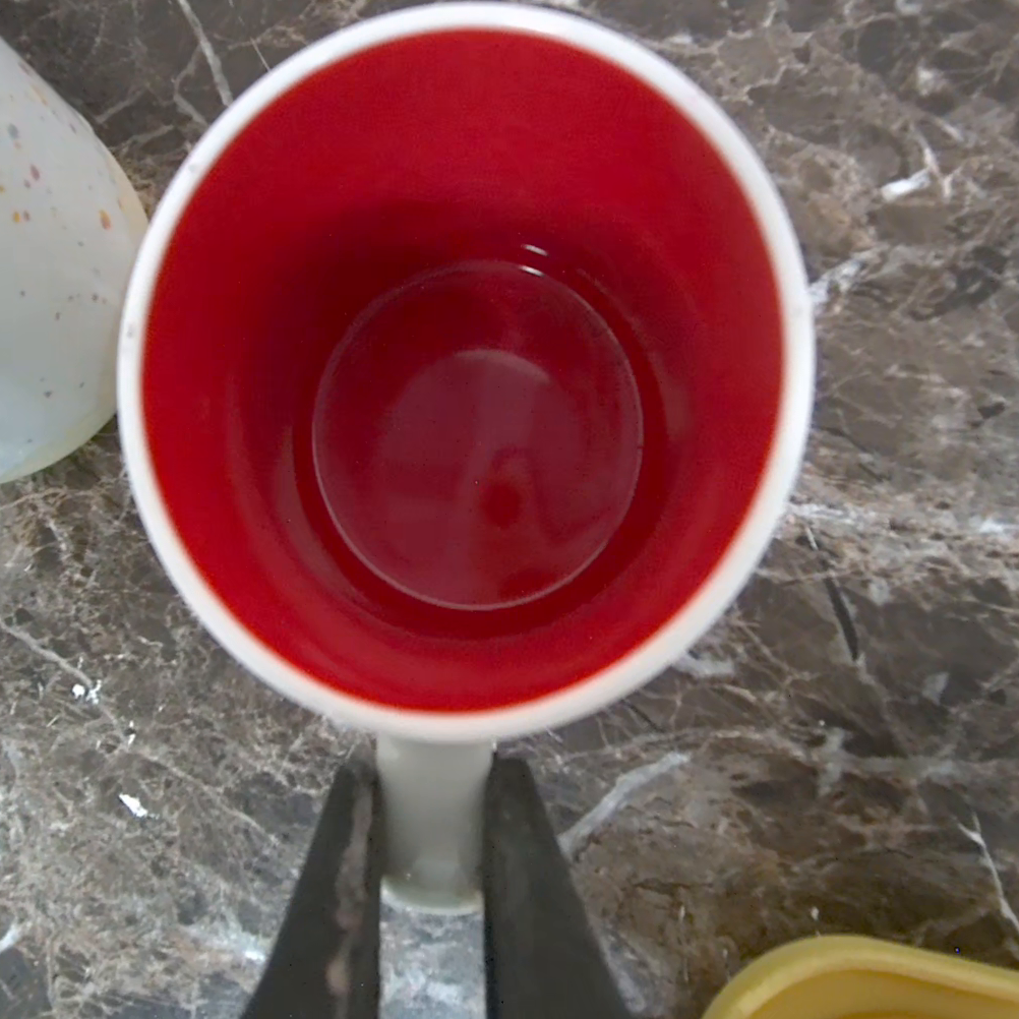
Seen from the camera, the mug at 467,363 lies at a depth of 5.8 inches.
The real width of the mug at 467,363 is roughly 3.2 inches.
